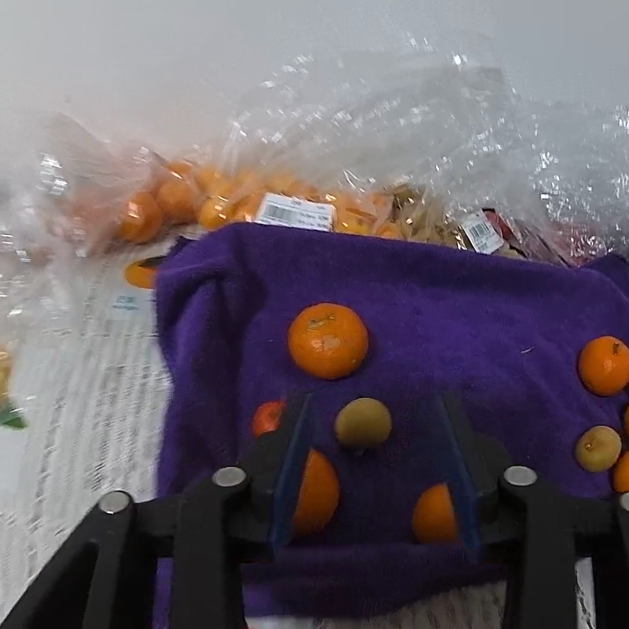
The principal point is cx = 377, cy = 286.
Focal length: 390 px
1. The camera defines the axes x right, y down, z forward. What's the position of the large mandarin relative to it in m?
(-0.023, 0.020, 0.196)
